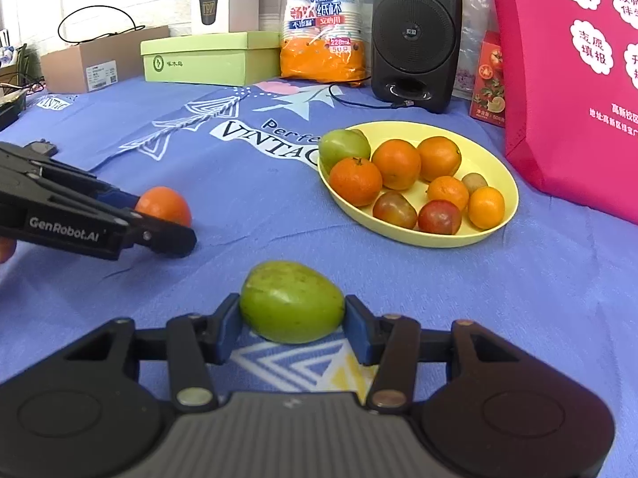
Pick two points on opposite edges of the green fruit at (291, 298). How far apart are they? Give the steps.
Real size: about 3.4 cm
Opposite edges: (288, 343), (295, 262)
Apparent size = sqrt((295 - 288)^2 + (343 - 262)^2) = 81 px
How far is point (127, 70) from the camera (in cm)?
65.7
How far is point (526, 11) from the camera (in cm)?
23.5
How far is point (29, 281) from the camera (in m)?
0.19
